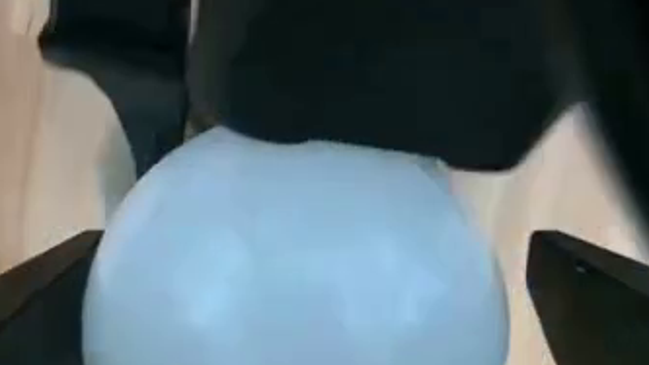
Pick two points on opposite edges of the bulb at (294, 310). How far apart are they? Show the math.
Physical size ≈ 5.8 cm
Endpoints: (84, 310), (505, 310)
Size in pixels = 505 − 84 = 421 px
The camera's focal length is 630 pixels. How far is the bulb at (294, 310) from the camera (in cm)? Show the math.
Distance from the camera = focal length × physical size ÷ size in pixels = 630 × 5.8 ÷ 421 = 8.7 cm
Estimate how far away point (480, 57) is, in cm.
7.1
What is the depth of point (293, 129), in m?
0.08
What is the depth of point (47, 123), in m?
0.21
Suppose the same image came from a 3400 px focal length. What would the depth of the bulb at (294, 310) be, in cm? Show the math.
Distance from the camera = focal length × physical size ÷ size in pixels = 3400 × 5.8 ÷ 421 = 46.8 cm
